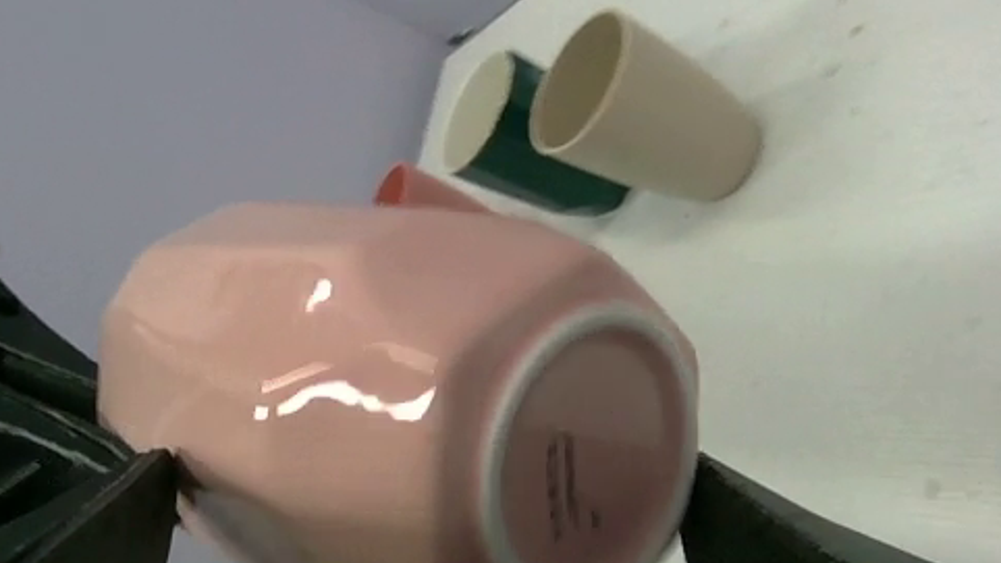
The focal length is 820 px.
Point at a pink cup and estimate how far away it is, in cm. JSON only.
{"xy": [424, 412], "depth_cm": 11.1}
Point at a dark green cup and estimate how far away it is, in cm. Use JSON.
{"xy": [489, 152], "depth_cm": 48.9}
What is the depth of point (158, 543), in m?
0.138
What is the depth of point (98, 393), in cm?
17.9
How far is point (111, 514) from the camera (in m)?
0.118
